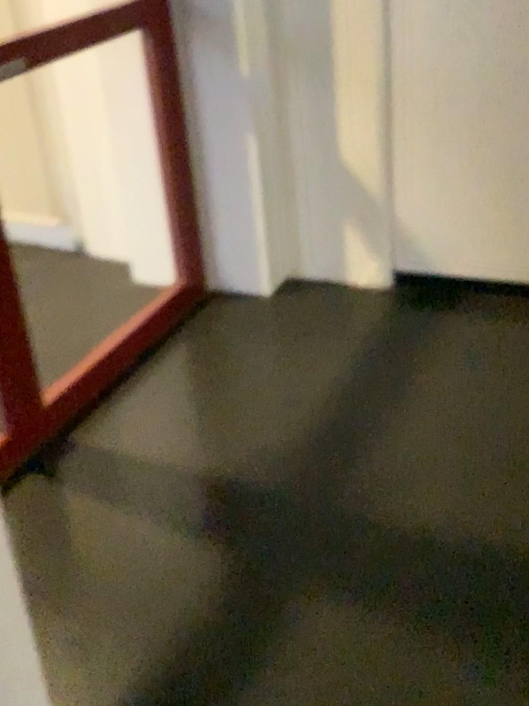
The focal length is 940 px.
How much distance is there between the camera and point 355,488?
2.44 m

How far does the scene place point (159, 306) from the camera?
3.29m

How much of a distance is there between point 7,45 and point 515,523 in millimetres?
1774

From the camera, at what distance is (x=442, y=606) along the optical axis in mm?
2062

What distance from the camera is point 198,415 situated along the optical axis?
9.26 feet

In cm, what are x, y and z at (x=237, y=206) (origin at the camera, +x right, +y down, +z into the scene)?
(-10, -53, 334)

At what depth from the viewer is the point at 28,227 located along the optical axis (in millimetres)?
3915

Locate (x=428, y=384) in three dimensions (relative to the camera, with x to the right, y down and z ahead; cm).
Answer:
(50, 10, 286)

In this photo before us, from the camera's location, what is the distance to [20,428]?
2.60m

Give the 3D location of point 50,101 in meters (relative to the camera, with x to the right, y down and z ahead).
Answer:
(-0.83, -0.97, 3.57)

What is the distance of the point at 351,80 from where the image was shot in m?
3.06

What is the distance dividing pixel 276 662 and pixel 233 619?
6.2 inches

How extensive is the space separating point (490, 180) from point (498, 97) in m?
0.28

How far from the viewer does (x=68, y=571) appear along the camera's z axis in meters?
2.24

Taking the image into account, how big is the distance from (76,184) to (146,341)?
0.92 meters

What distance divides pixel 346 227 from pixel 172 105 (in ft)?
2.46

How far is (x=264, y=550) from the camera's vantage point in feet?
7.47

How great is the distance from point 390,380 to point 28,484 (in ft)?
3.63
